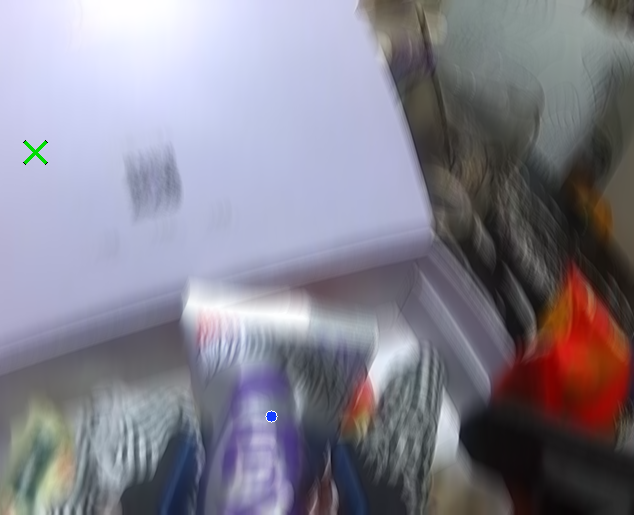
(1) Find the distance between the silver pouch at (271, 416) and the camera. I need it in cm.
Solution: 8.5 centimeters
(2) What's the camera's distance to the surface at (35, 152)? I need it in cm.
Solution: 12.1 centimeters
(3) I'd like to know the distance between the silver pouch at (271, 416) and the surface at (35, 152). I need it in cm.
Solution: 12.7 centimeters
